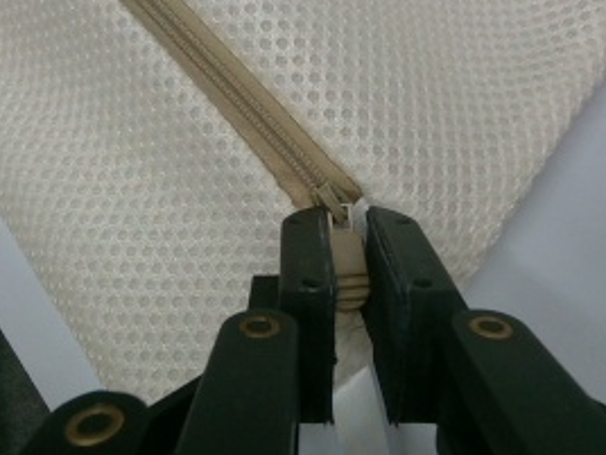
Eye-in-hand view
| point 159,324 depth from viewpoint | 4.2 inches. |
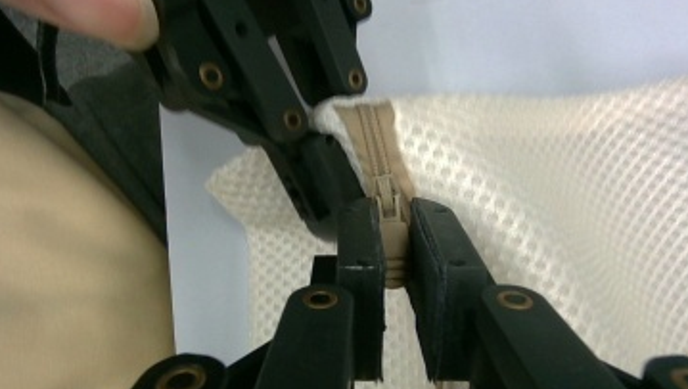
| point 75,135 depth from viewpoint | 9.4 inches. |
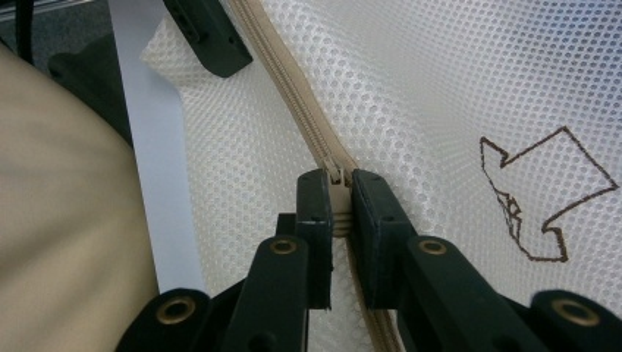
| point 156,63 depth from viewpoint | 6.5 inches. |
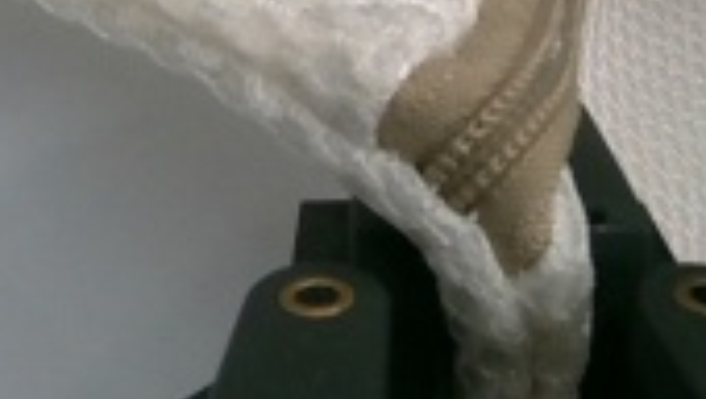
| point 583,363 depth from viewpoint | 3.0 inches. |
